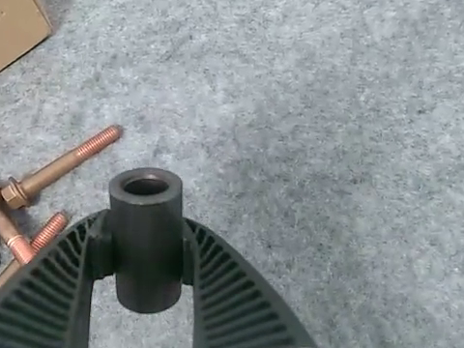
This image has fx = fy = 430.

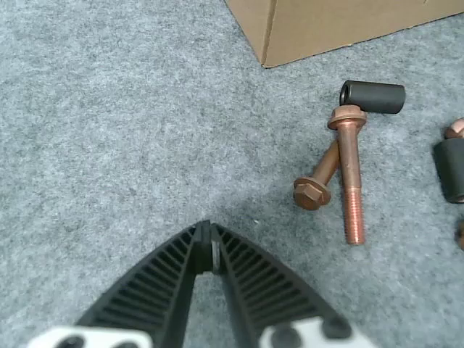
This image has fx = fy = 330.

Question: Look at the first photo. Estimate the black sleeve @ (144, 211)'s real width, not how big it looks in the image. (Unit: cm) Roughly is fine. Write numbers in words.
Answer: Two centimetres

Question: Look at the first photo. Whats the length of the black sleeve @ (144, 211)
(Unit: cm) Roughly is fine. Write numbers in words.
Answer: Four centimetres

